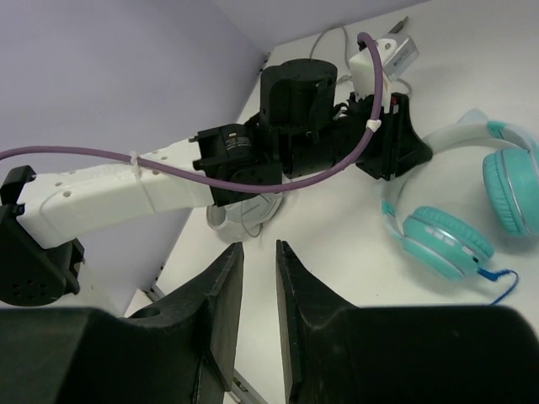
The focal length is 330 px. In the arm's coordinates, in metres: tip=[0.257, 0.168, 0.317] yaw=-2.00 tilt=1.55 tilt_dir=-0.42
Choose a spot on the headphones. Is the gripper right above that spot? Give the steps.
Headphones: pixel (444, 243)
Spot straight below the gripper: (466, 364)
Gap right in the picture ≈ 0.035 m (measured in the arm's xy plane; from this camera angle, the point appears left of the landing spot)
Gap up in the picture ≈ 0.087 m
Picture right, in the arm's axes = (cos(yaw), sin(yaw)) = (cos(-2.00), sin(-2.00)) = (-0.416, -0.909)
Picture up, in the arm's axes = (-sin(yaw), cos(yaw)) = (0.909, -0.416)
Move = gap right × picture right + gap up × picture up = 0.035 × (-0.416, -0.909) + 0.087 × (0.909, -0.416) = (0.065, -0.068) m
Goal = tip + move = (0.257, 0.168) + (0.065, -0.068) = (0.322, 0.100) m
Length of the move = √(0.065² + (-0.068)²) = 0.094 m
Lined up (within 0.02 m)? 0.094 ≥ 0.02, so no
